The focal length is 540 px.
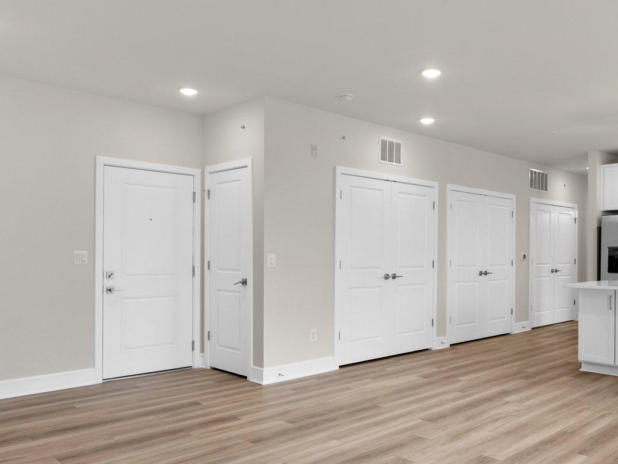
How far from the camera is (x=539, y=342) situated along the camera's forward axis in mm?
7362

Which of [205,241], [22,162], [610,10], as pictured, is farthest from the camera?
[205,241]

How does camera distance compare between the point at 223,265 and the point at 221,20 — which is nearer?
the point at 221,20

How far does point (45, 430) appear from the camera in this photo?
4.17 meters

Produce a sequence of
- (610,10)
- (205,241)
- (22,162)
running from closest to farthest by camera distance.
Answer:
(610,10)
(22,162)
(205,241)

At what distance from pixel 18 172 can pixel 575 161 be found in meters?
7.91

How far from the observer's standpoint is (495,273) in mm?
7945

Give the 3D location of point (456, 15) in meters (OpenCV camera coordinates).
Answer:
(0.98, -1.42, 3.49)

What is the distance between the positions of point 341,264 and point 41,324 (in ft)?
9.73

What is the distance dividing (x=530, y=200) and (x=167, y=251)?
5886mm

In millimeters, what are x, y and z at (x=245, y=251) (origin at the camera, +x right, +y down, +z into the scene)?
(-626, 217, 5731)

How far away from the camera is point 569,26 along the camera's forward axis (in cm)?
352

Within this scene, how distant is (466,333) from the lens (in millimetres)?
7505

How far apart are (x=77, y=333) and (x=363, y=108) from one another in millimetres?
3676

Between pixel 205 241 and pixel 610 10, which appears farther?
pixel 205 241

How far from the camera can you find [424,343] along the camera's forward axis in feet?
22.7

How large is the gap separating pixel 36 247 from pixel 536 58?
4.71m

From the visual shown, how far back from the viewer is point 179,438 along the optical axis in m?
3.86

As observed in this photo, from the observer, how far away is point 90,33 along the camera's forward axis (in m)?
4.14

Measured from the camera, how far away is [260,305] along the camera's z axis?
5.45m

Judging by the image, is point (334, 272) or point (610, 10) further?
point (334, 272)

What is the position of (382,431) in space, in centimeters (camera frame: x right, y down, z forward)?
(55, 145, 380)

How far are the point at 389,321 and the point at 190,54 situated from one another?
378cm
